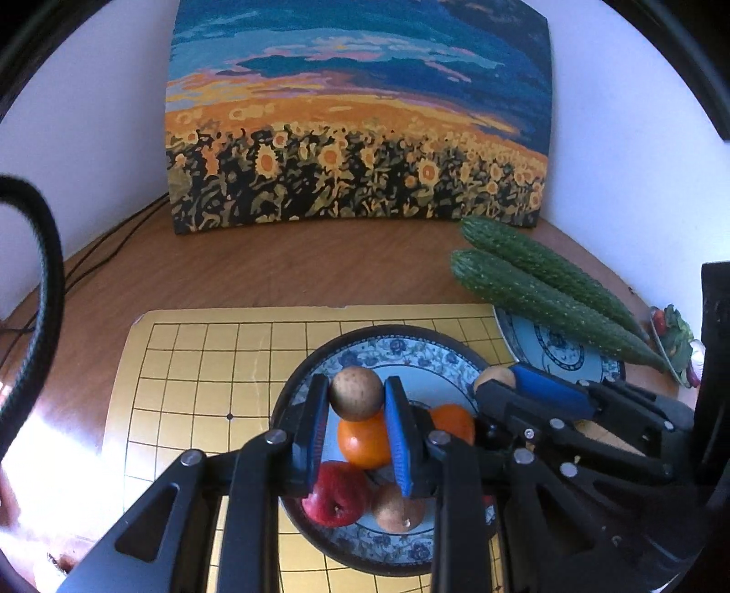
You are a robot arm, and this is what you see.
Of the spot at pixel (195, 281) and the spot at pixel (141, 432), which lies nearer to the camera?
spot at pixel (141, 432)
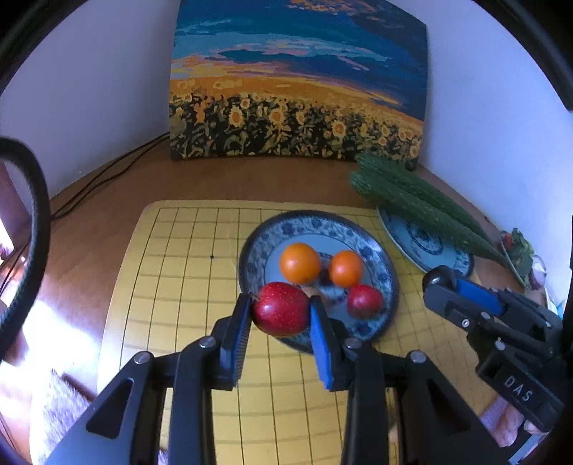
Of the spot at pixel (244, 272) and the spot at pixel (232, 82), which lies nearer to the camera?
spot at pixel (244, 272)
